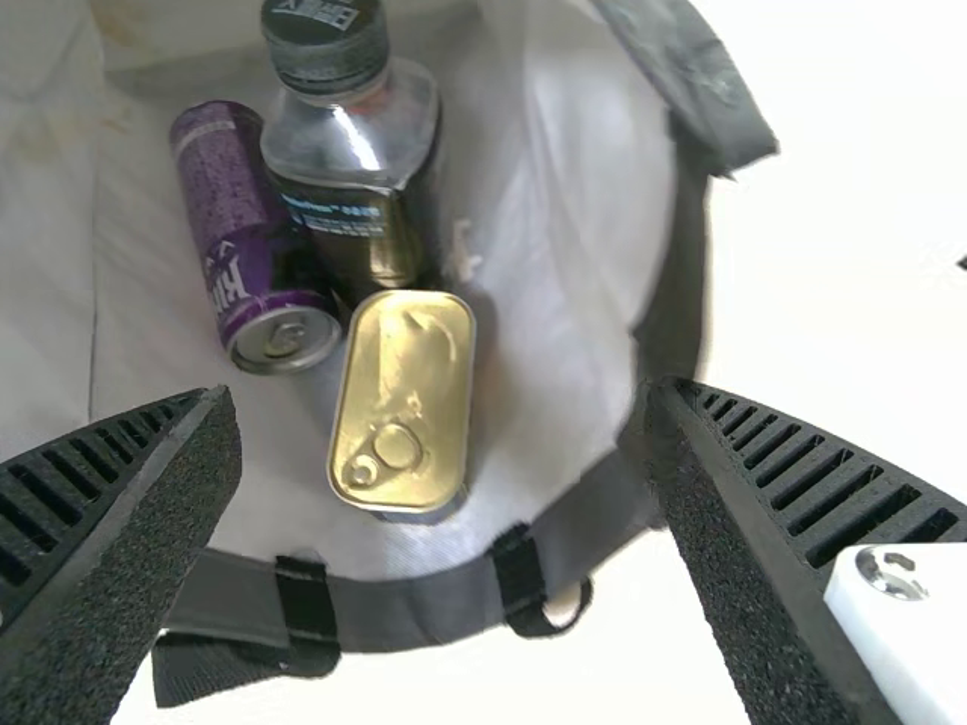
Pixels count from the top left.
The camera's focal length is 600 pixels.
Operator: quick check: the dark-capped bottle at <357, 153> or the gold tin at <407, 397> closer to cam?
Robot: The dark-capped bottle.
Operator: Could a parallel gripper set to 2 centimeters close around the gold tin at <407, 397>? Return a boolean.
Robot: False
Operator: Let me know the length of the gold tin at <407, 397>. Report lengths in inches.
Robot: About 4 inches.
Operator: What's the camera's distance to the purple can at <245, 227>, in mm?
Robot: About 277 millimeters.
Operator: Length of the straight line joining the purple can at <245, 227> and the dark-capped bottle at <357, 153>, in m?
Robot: About 0.11 meters.
